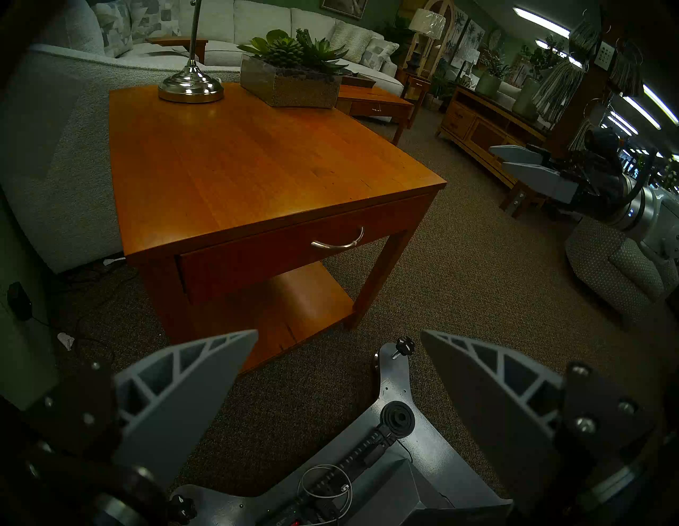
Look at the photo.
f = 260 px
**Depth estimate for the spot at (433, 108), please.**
The spot at (433, 108) sits about 443 centimetres away.

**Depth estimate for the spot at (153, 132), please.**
The spot at (153, 132) sits about 42 centimetres away.

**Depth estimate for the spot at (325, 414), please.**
The spot at (325, 414) sits about 74 centimetres away.

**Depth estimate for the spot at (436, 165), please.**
The spot at (436, 165) sits about 279 centimetres away.

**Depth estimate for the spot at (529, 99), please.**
The spot at (529, 99) sits about 237 centimetres away.

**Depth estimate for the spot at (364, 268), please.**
The spot at (364, 268) sits about 125 centimetres away.

